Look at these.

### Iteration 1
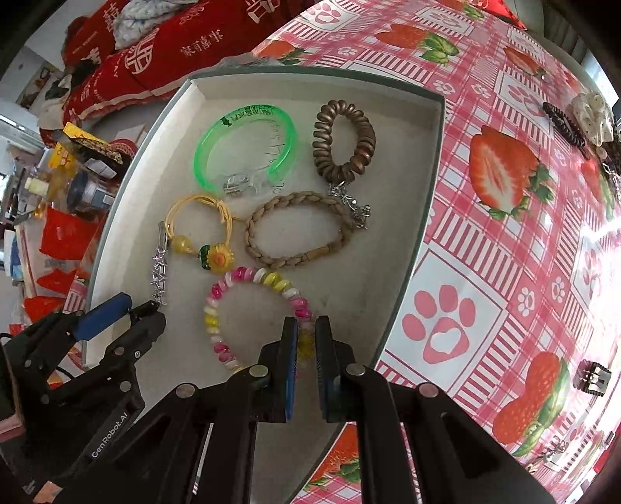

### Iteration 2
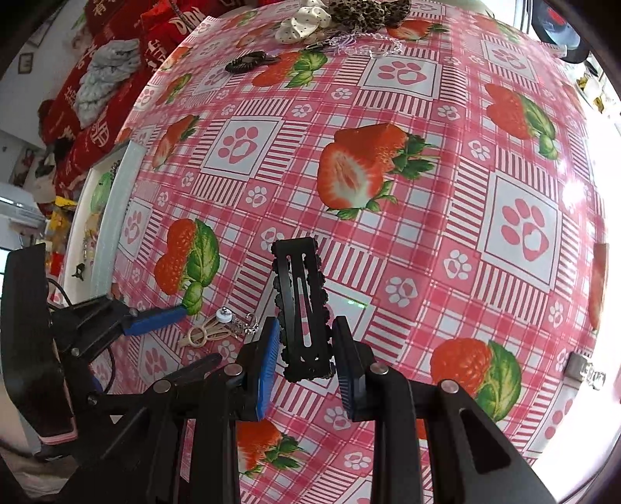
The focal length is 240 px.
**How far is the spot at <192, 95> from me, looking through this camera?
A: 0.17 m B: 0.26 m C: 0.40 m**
B

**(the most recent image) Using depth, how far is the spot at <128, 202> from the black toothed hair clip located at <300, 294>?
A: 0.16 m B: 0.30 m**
B

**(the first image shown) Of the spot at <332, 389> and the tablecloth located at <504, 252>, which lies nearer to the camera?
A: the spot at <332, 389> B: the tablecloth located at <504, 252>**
A

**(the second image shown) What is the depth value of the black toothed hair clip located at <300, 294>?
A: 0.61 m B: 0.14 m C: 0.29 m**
B

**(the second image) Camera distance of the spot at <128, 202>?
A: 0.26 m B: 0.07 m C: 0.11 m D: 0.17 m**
A

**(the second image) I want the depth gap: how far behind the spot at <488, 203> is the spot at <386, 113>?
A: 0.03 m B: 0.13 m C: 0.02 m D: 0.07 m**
A

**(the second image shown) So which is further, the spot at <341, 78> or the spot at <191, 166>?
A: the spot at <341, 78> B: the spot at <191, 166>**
B

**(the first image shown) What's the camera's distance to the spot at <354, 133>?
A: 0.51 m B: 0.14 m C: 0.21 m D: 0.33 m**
B

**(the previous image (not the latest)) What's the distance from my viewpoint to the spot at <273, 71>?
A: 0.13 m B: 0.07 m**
A

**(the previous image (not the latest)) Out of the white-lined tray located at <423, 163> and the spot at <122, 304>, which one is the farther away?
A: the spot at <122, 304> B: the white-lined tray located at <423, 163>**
A

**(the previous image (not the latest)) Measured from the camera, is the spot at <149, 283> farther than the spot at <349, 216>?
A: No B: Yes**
B

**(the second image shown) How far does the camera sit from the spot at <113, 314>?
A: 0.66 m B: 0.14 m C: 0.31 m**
B

